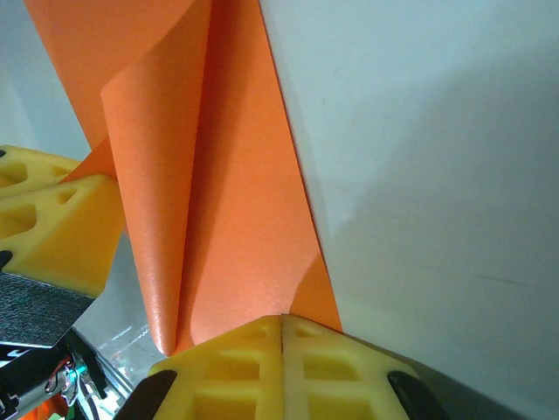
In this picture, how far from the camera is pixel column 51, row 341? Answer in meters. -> 0.123 m
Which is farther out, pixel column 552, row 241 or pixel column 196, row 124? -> Pixel column 196, row 124
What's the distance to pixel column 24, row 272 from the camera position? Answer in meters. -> 0.093 m
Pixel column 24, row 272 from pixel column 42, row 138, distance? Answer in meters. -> 0.116 m
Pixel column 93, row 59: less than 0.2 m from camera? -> Yes
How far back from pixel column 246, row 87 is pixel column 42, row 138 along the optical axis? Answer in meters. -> 0.110 m
